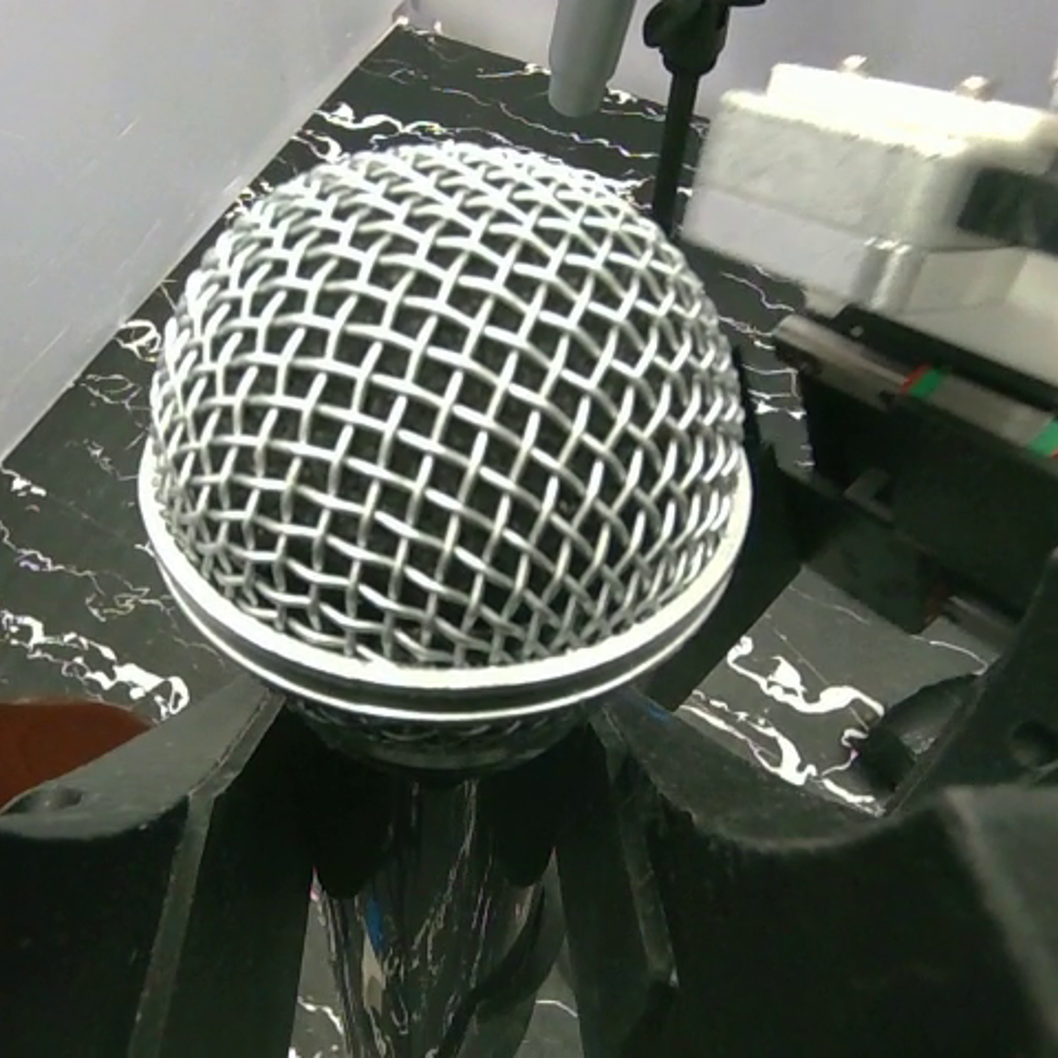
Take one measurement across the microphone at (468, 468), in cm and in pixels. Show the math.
Actual size: about 5.5 cm
Edge pixels: (229, 229), (660, 660)
Size in the image = sqrt((660 - 229)^2 + (660 - 229)^2) = 610 px
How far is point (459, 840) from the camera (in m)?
0.106
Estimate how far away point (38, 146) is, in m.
0.510
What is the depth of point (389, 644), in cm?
7.0
